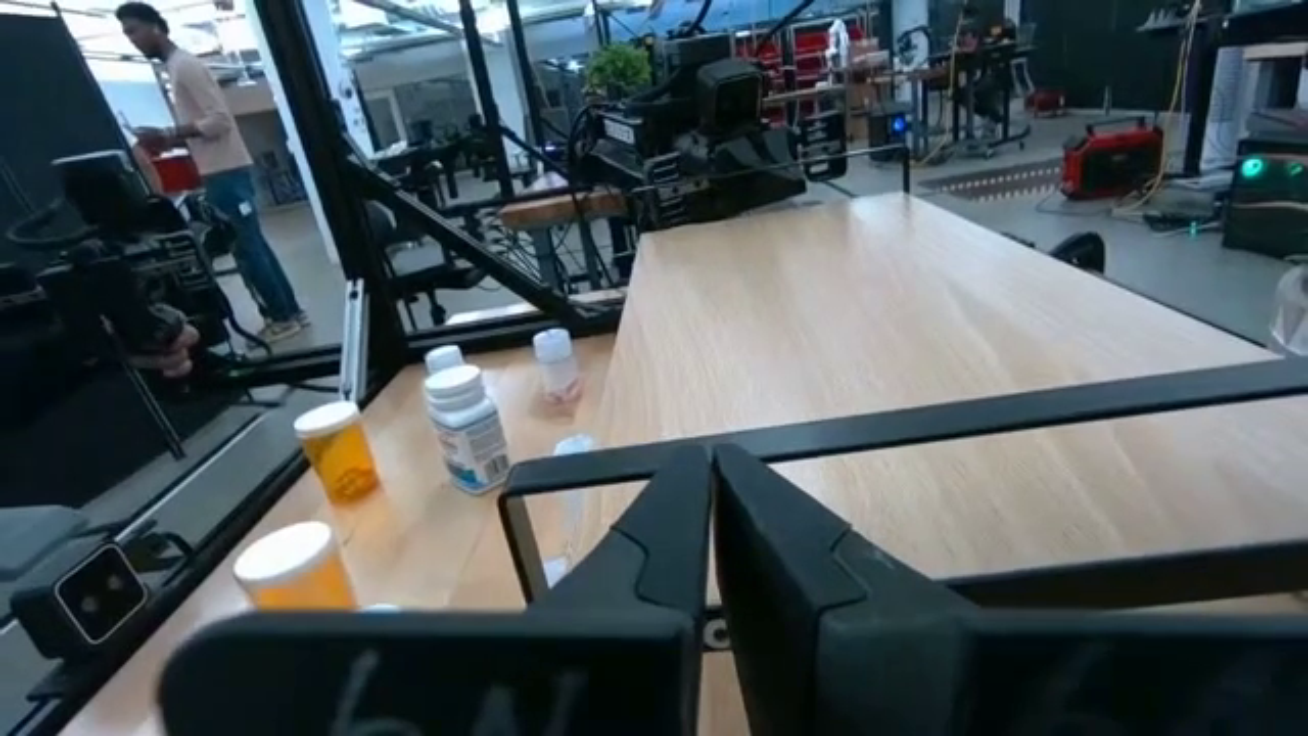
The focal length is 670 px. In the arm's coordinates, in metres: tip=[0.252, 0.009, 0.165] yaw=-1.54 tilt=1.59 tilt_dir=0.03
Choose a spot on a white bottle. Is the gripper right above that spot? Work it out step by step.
White bottle: at (460, 409)
Where the gripper would land: (745, 649)
Gap right in the picture ≈ -0.163 m
Gap up in the picture ≈ 0.321 m
Picture right, in the arm's axes = (cos(yaw), sin(yaw)) = (cos(-1.54), sin(-1.54)) = (0.031, -1.000)
Picture up, in the arm's axes = (-sin(yaw), cos(yaw)) = (1.000, 0.031)
Move = gap right · picture right + gap up · picture up = -0.163 · (0.031, -1.000) + 0.321 · (1.000, 0.031) = (0.316, 0.173) m
New position = tip + move = (0.252, 0.009) + (0.316, 0.173) = (0.568, 0.182) m
Distance to move = √(0.316² + 0.173²) = 0.360 m
Lined up (within 0.02 m)? 0.360 ≥ 0.02, so no
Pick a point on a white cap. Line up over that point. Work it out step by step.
White cap: at (323, 420)
Where the gripper would land: (745, 649)
Gap right in the picture ≈ -0.271 m
Gap up in the picture ≈ 0.338 m
Picture right, in the arm's axes = (cos(yaw), sin(yaw)) = (cos(-1.54), sin(-1.54)) = (0.031, -1.000)
Picture up, in the arm's axes = (-sin(yaw), cos(yaw)) = (1.000, 0.031)
Move = gap right · picture right + gap up · picture up = -0.271 · (0.031, -1.000) + 0.338 · (1.000, 0.031) = (0.330, 0.281) m
New position = tip + move = (0.252, 0.009) + (0.330, 0.281) = (0.582, 0.290) m
Distance to move = √(0.330² + 0.281²) = 0.433 m
Lined up already (within 0.02 m)? 0.433 ≥ 0.02, so no
